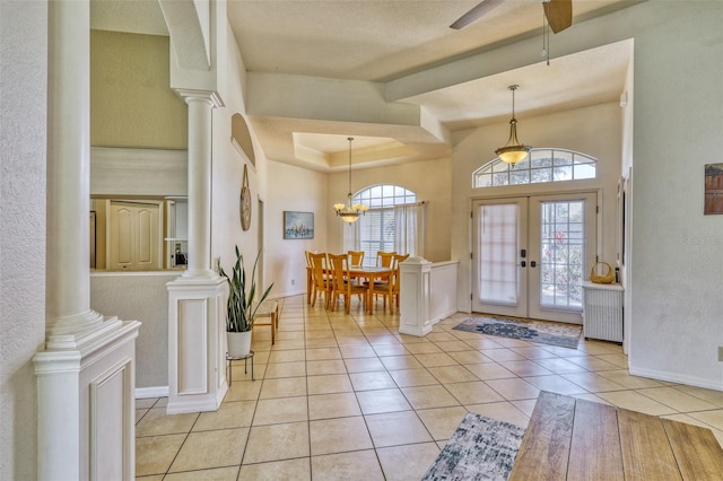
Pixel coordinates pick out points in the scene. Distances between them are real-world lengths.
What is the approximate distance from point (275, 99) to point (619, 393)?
15.3 ft

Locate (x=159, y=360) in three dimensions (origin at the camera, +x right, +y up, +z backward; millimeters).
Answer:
(-1643, -980, -2688)

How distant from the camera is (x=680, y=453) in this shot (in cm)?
109

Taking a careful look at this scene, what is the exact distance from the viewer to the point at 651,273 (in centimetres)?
300

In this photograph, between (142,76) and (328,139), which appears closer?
(142,76)

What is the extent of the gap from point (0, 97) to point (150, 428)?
223 cm

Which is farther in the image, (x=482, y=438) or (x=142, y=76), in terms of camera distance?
(x=142, y=76)

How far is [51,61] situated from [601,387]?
13.1ft

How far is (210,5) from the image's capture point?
2.53 metres

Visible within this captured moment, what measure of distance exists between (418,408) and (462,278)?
3410mm

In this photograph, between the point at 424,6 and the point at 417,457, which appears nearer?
the point at 417,457

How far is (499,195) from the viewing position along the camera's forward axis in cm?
525

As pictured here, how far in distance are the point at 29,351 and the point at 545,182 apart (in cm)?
557

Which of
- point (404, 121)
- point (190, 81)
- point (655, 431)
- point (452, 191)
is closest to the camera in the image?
point (655, 431)

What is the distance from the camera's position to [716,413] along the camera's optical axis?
2408 mm

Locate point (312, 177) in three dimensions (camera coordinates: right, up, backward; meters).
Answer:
(-1.15, 1.47, -7.75)

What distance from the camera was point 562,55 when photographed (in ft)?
11.0

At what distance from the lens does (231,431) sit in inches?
86.2

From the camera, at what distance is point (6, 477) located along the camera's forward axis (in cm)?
85

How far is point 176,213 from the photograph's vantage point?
116 inches

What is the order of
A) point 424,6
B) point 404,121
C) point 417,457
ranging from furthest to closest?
point 404,121 > point 424,6 > point 417,457

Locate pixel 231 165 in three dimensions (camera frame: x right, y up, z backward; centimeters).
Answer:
(-136, 78, -343)

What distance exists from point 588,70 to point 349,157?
4682 millimetres
